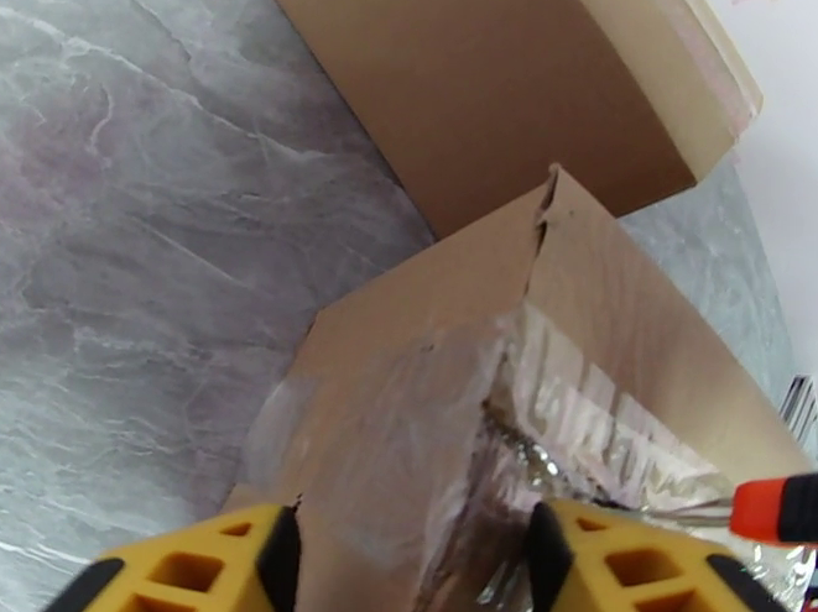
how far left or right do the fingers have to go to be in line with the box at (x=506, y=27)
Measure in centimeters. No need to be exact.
That's 3 cm to the right.
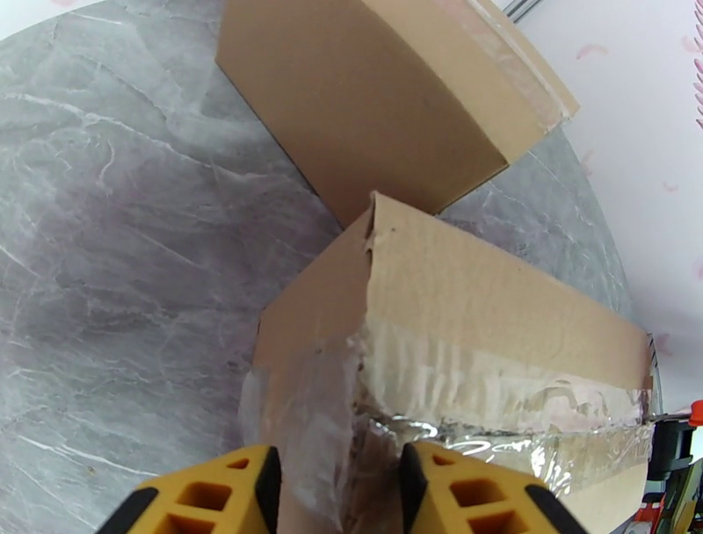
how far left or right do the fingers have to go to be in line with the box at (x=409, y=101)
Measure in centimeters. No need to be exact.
That's 3 cm to the right.
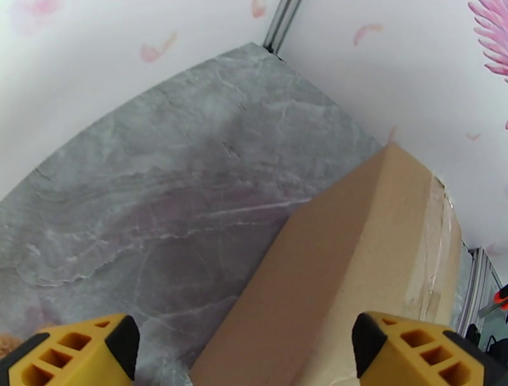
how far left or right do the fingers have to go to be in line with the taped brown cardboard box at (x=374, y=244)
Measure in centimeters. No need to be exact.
That's 7 cm to the right.
